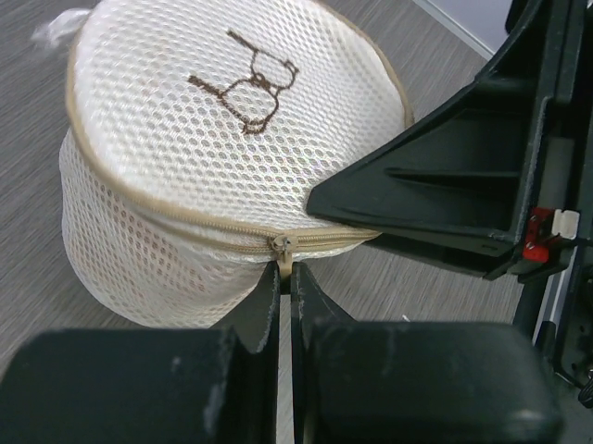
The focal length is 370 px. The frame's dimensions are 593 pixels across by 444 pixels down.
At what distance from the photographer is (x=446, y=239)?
128 mm

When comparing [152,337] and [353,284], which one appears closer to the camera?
[152,337]

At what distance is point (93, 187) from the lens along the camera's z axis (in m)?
0.143

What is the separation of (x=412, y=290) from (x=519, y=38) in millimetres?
221

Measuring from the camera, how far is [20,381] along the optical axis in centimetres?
3.0

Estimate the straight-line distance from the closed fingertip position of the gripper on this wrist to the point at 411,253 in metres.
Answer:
0.061

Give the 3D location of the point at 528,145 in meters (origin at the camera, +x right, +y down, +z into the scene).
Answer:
(0.076, -0.026, 0.118)

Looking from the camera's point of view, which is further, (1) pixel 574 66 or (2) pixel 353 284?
(2) pixel 353 284

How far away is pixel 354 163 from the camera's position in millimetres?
151

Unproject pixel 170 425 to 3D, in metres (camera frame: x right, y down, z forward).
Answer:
(-0.010, 0.016, 0.028)

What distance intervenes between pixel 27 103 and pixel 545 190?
328 millimetres

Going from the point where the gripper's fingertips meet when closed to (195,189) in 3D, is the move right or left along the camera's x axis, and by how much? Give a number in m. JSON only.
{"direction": "left", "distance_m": 0.035}

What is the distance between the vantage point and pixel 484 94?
0.134 m

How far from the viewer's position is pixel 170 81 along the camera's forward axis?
0.487ft

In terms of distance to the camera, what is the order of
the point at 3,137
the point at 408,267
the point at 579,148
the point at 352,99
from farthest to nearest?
the point at 408,267 > the point at 3,137 > the point at 352,99 > the point at 579,148

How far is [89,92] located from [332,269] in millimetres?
213

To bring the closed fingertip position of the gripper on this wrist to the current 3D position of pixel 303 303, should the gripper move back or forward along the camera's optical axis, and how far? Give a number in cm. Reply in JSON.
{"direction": "back", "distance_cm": 5.2}

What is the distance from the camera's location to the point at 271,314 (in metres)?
0.091

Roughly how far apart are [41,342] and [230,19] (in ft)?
0.583

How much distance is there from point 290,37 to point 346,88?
0.038 meters

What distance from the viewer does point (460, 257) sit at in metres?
0.159

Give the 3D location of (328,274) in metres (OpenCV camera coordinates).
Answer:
(0.025, 0.041, 0.295)

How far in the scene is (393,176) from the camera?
145 mm

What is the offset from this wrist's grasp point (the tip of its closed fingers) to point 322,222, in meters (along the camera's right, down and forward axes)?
(0.014, -0.019, 0.001)

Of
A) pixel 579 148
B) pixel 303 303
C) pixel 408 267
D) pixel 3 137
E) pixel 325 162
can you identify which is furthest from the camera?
pixel 408 267

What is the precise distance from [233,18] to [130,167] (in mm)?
94
